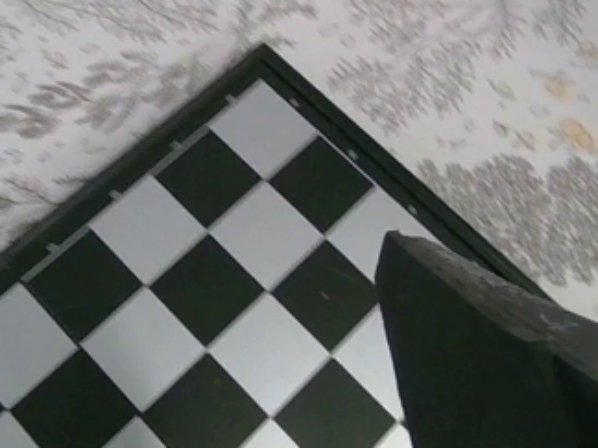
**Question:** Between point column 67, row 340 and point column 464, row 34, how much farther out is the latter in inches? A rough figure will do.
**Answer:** About 5 inches

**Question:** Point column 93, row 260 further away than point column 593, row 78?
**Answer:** No

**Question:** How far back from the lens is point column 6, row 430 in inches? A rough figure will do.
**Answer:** About 12 inches

